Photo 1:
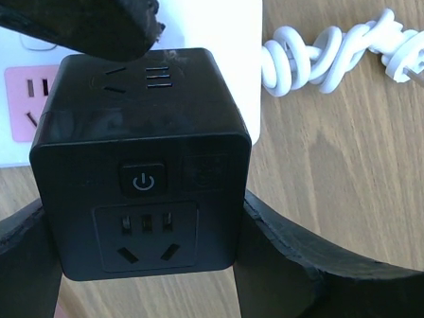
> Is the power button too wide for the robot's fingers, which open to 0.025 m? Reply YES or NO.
NO
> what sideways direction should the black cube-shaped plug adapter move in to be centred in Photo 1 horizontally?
right
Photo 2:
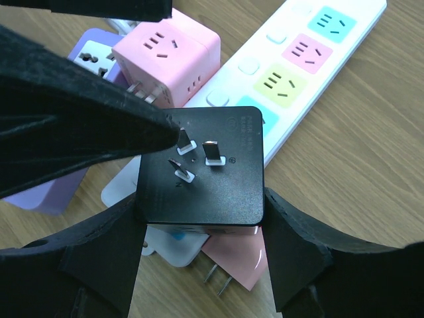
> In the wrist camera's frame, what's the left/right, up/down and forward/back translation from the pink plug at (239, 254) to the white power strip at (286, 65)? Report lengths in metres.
right: 0.044, up: 0.141 and forward: 0.047
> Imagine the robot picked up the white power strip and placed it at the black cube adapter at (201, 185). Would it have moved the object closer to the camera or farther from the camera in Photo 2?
closer
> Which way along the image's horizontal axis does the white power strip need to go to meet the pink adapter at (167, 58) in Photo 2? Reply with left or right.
left
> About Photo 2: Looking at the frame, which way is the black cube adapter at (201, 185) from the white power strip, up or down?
down
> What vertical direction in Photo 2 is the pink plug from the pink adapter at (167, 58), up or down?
down
